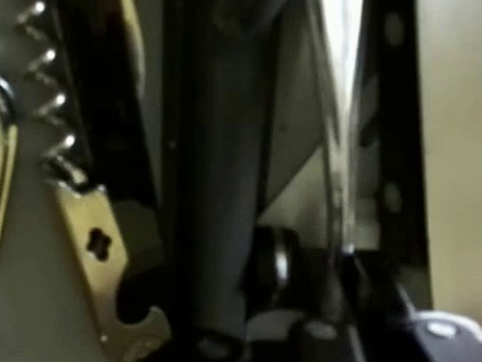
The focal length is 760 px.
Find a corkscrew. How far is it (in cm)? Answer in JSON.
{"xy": [77, 21], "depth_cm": 14.7}
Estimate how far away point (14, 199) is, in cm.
17.1
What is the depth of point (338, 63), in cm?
14.4
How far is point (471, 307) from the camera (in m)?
0.186
